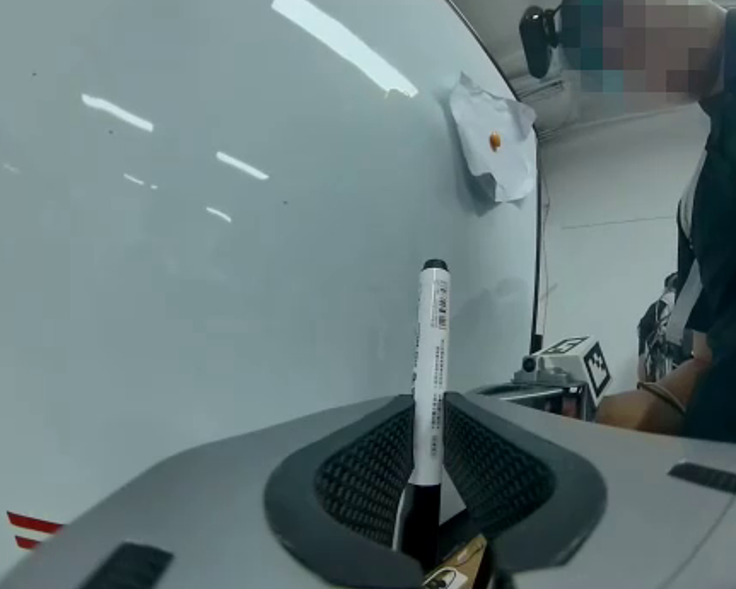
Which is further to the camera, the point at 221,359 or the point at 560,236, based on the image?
the point at 560,236

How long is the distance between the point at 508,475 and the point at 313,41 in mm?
330

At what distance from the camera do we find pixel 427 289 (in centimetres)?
11.9

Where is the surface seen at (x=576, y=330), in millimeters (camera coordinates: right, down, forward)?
(1439, 291, 1444)

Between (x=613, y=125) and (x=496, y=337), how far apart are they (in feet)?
8.521

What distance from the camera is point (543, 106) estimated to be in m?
1.510

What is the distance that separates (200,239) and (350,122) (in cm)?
16.4

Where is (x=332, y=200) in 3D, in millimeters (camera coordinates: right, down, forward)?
(-32, -77, 209)

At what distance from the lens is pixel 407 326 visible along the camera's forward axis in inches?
10.33

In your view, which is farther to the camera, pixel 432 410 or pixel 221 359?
pixel 221 359

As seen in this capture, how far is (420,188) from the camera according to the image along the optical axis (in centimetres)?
27.0

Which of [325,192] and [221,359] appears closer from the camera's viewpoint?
[221,359]

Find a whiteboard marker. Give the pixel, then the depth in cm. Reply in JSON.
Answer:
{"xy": [429, 371], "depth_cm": 11.4}

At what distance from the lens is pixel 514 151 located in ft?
1.370

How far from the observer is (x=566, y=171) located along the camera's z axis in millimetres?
1673

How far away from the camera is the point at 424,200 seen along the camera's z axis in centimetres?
27.3

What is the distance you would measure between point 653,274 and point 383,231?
2.001m

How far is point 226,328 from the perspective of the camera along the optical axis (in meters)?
0.168
